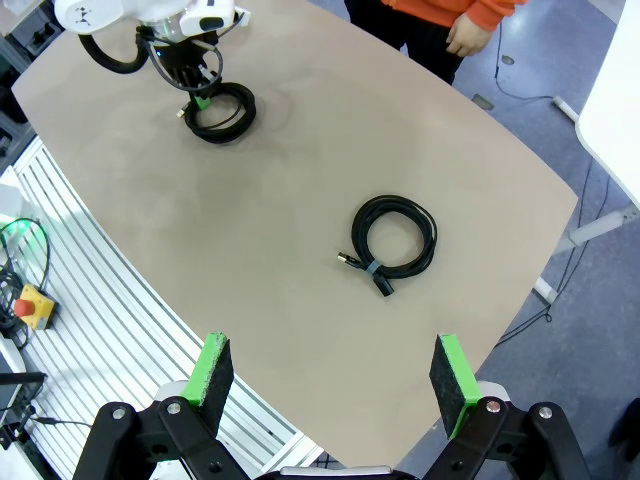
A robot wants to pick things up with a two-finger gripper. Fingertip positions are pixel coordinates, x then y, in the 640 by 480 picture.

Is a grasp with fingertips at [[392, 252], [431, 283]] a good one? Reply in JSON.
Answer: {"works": true}

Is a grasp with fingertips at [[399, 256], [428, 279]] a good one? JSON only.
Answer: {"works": true}

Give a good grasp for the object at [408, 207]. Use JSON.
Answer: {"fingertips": [[349, 213], [376, 232]]}

